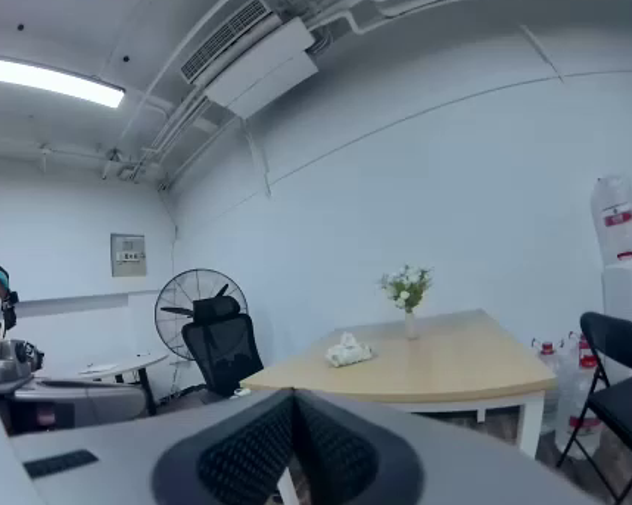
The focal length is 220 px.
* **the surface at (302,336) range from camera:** 1.8 m
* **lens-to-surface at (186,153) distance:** 2.6 m
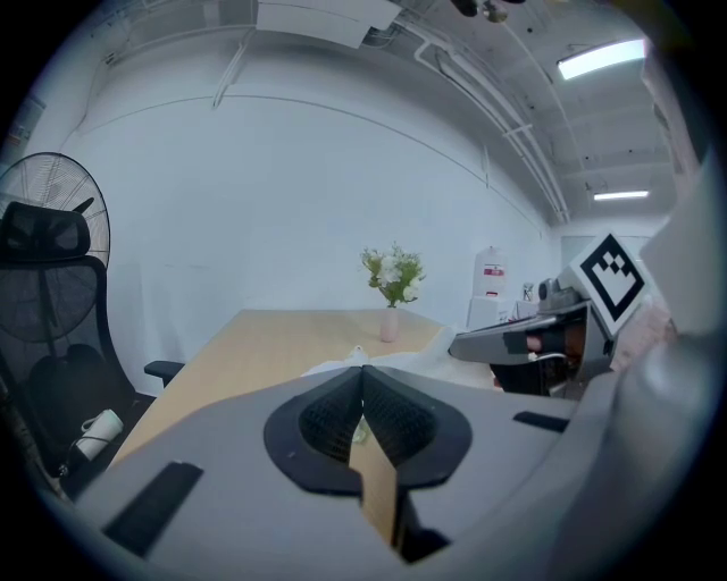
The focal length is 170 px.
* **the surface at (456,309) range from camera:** 1.5 m
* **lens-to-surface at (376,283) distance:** 0.6 m
